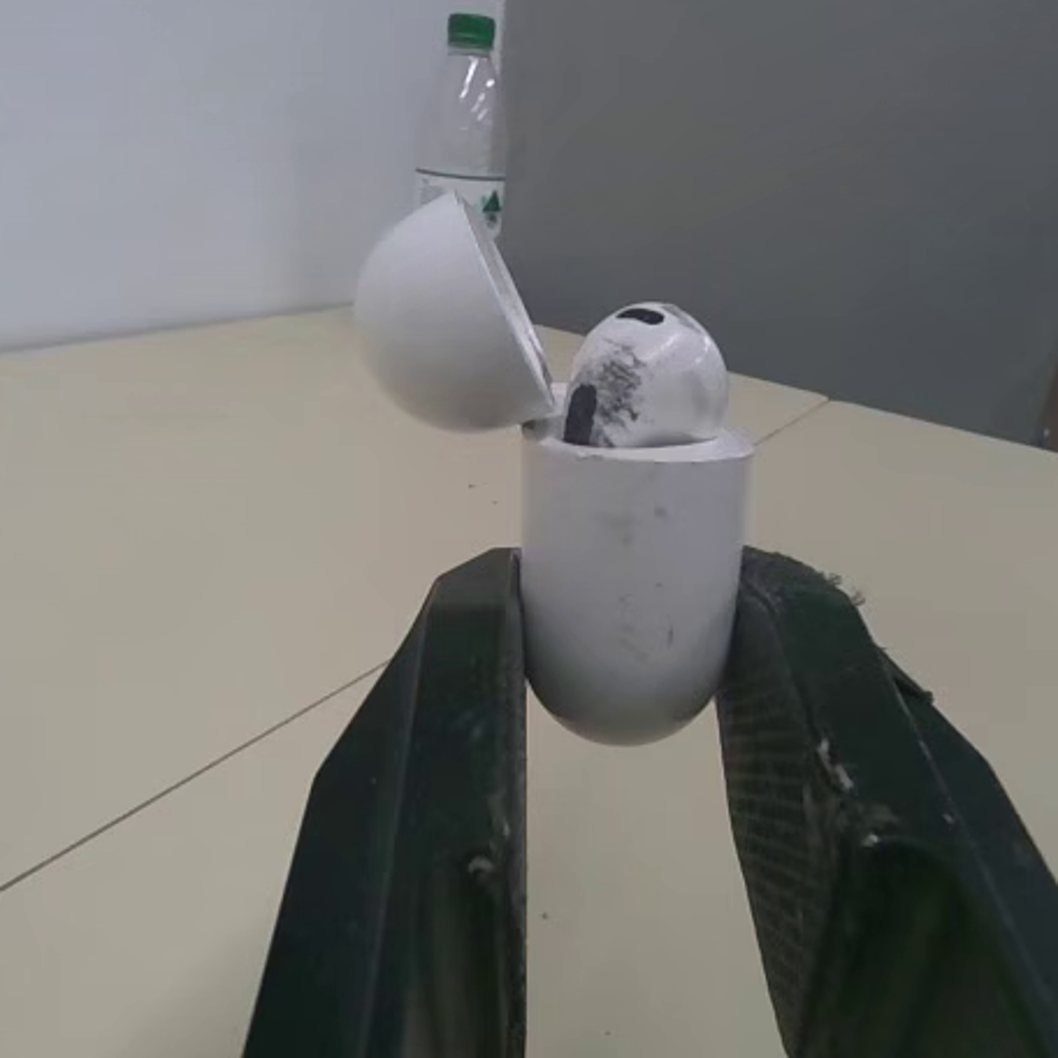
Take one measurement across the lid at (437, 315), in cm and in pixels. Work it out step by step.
Actual span ~ 1.9 cm
Edge pixels: (397, 227), (488, 428)
Span in pixels = sqrt((488 - 397)**2 + (428 - 227)**2) = 221 px
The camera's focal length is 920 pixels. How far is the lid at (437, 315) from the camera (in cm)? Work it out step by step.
Distance from the camera = focal length * actual span / span in pixels = 920 * 1.9 / 221 = 7.9 cm
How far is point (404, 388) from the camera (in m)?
0.078
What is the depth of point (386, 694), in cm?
7.1
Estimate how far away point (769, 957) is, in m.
0.074
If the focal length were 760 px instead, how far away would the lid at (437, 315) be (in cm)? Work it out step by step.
Distance from the camera = focal length * actual span / span in pixels = 760 * 1.9 / 221 = 6.5 cm
